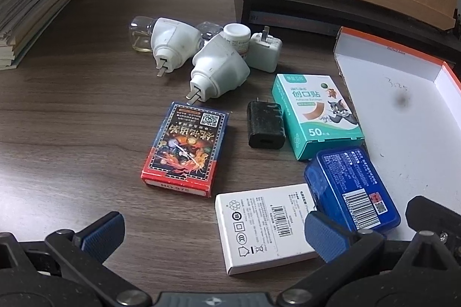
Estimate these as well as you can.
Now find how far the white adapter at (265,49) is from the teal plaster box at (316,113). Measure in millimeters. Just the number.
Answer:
112
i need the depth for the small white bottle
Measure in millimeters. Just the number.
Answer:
301
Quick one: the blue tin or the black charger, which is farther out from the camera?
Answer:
black charger
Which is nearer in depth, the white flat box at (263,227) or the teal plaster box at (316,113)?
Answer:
white flat box
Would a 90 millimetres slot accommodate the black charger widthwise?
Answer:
Yes.
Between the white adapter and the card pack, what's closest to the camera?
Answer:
card pack
